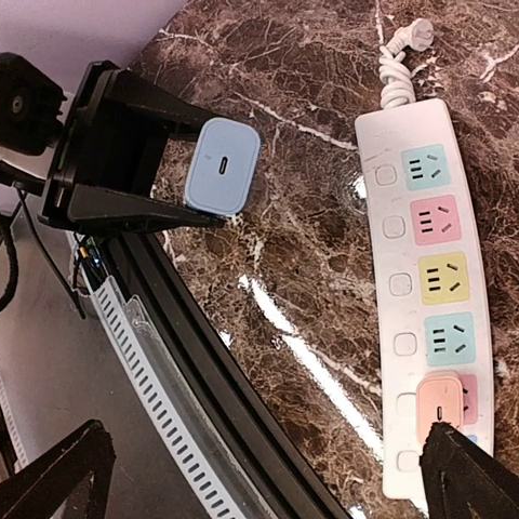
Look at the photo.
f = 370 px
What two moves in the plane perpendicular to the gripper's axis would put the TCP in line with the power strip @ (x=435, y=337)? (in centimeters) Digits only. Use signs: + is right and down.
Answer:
[+11.2, +5.8]
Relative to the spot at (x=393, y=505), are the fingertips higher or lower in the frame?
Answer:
higher
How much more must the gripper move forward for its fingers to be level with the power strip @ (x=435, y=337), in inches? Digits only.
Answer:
4.8
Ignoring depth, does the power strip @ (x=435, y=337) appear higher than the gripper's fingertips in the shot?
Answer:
yes
